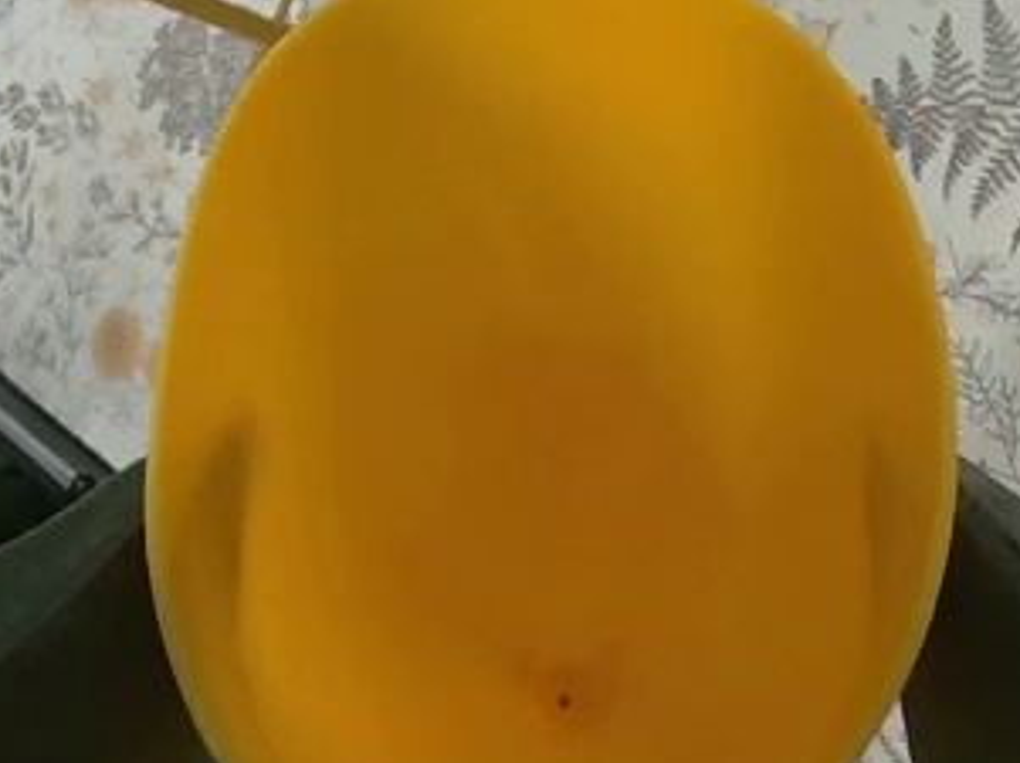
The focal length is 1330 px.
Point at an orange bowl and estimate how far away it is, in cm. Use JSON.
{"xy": [550, 445], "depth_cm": 13.1}
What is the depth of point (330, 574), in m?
0.121
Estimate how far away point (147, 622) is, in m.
0.105
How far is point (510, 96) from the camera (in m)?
0.123
